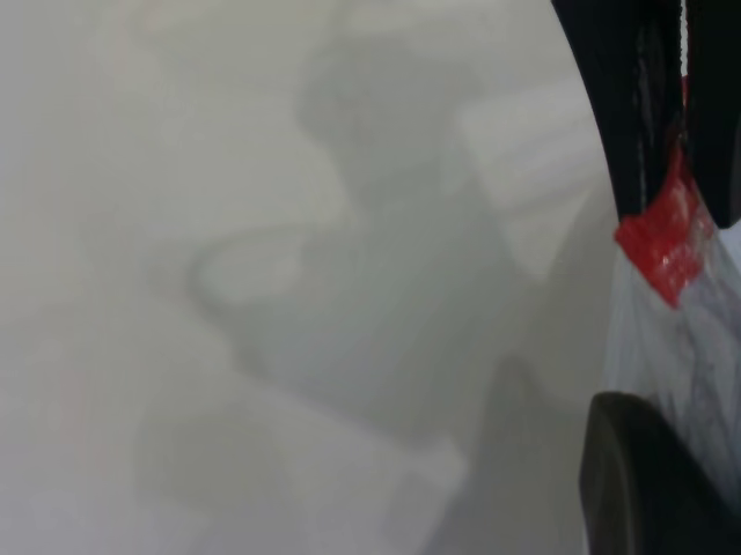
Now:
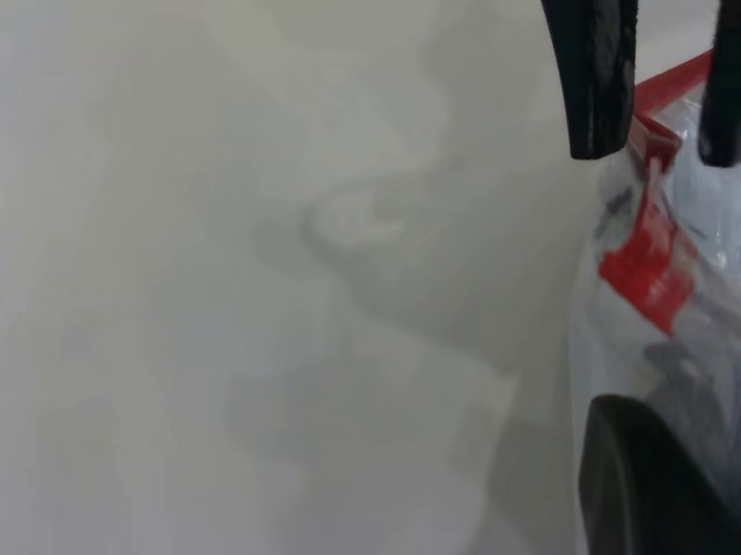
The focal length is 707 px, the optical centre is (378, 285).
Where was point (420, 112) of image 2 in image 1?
[305, 122]
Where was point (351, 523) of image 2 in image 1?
out of view
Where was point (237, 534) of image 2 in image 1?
out of view
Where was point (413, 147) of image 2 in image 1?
[295, 157]
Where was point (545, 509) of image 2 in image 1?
[411, 536]
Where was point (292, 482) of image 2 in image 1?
[139, 512]
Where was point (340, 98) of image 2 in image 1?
[221, 103]
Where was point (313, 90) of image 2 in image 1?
[192, 93]
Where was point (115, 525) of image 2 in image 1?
out of view
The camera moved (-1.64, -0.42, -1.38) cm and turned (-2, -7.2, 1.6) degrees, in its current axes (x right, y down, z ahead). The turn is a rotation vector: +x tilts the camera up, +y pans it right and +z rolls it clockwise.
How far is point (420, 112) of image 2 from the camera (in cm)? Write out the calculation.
Same point in image 1: (305, 122)
Lens distortion: small
Without the rotation = (305, 122) rotated by (2, 7.2, -1.6) degrees = (389, 98)
Shift in x = 389 - 420 = -31 px
Pixels from centre = 389 - 378 = 11 px
Depth = (focal length × move right - pixels from centre × move ahead) / shift = (707 × (-1.64) - 11 × (-1.38)) / (-31) = (-1159.48 - (-15.18)) / (-31) = -1144.3 / (-31) = 36.9 cm
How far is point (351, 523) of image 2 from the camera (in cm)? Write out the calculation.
Same point in image 1: out of view, so can't triangulate
Depth ≈ 26.9 cm
